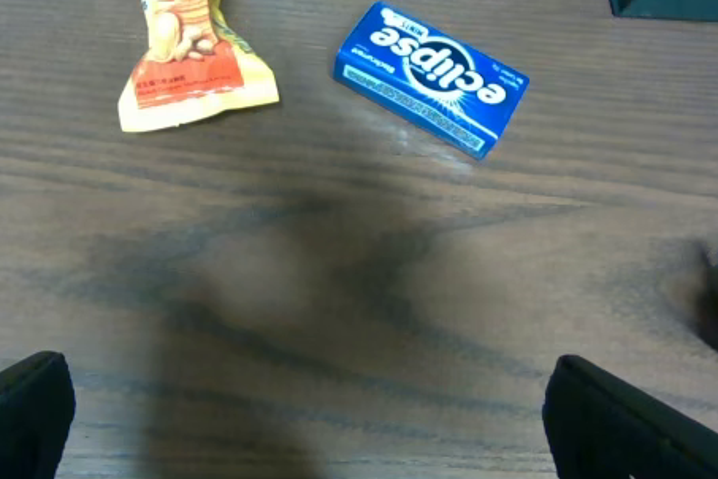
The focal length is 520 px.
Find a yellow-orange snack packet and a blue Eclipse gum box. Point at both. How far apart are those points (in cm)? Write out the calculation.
Yellow-orange snack packet: pixel (200, 73), depth ≈ 21.0 cm
Blue Eclipse gum box: pixel (412, 68), depth ≈ 21.6 cm
Gap in the image plane ≈ 8.8 cm
Depth gap = 21.6 − 21.0 = 0.6 cm
Straight-line distance = √(gap in the image plane² + depth gap²) = √(8.8² + 0.6²) = 8.8 cm
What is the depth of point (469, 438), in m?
0.183
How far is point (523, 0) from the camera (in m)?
0.263
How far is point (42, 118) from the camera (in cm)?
22.5
